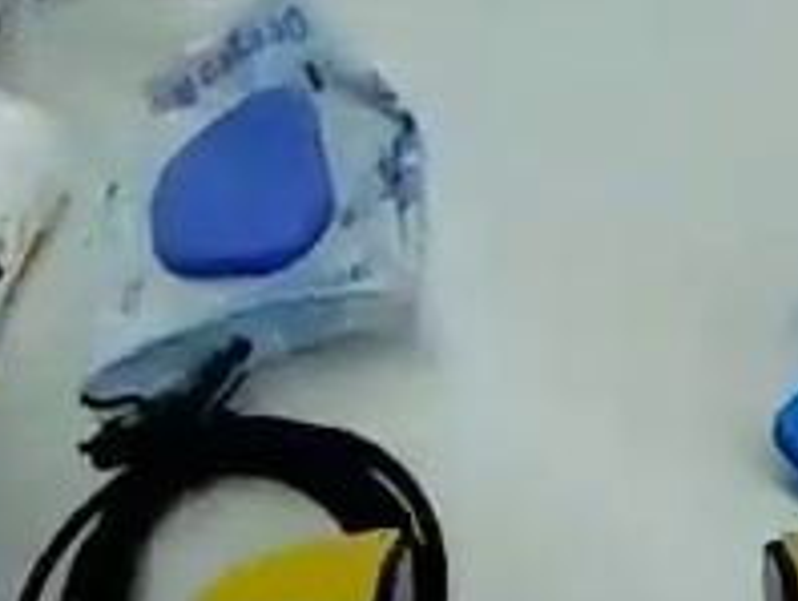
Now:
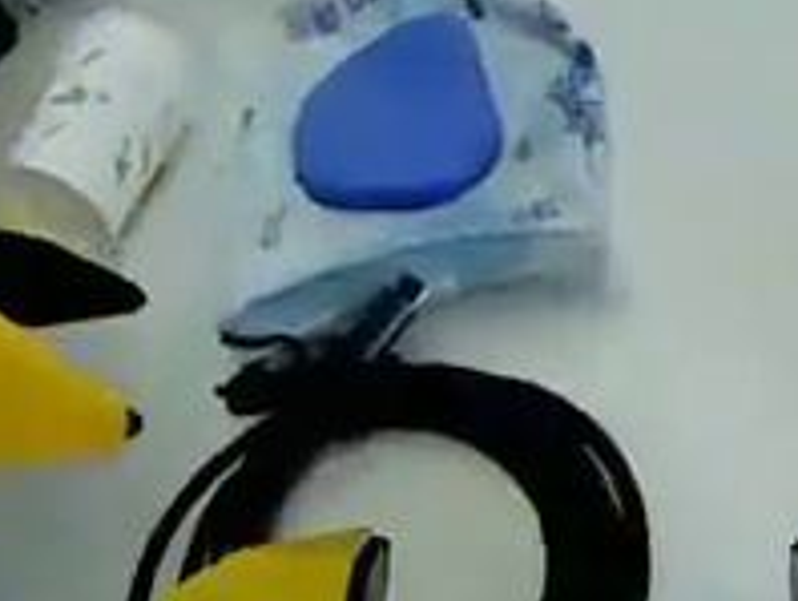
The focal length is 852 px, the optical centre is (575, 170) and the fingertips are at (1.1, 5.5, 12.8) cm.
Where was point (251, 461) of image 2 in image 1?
[111, 511]
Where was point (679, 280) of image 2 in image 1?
[492, 332]
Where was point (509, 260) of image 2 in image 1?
[328, 319]
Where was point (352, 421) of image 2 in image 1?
[198, 471]
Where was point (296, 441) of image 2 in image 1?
[151, 494]
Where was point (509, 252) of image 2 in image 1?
[327, 312]
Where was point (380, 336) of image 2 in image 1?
[216, 394]
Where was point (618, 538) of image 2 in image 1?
[431, 569]
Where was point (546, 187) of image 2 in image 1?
[362, 251]
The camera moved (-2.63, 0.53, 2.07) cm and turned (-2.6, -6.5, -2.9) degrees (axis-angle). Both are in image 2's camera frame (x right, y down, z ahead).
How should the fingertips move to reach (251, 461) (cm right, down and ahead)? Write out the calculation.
In image 1: (111, 511)
Lens distortion: too large to triangulate
Depth by eye ~ 18.1 cm
Right of the camera ~ -7.6 cm
Down from the camera ~ 6.8 cm
From the fingertips = (right, down, depth) - fingertips = (-7.6, 6.8, 18.1) - (1.1, 5.5, 12.8) = (-8.7, 1.3, 5.3) cm
Is that point where the fingertips would close? no
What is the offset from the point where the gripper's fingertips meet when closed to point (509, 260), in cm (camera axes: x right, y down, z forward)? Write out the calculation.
In image 1: (328, 319)
Lens distortion: too large to triangulate
Depth by eye ~ 20.3 cm
Right of the camera = (x - centre x) * depth / focal length = (509 - 575) * 20.3 / 852 = -1.6 cm
Down from the camera = (y - centre y) * depth / focal length = (260 - 170) * 20.3 / 852 = 2.1 cm
From the fingertips = (right, down, depth) - fingertips = (-1.6, 2.1, 20.3) - (1.1, 5.5, 12.8) = (-2.7, -3.4, 7.5) cm
Is that point where the fingertips would close? no
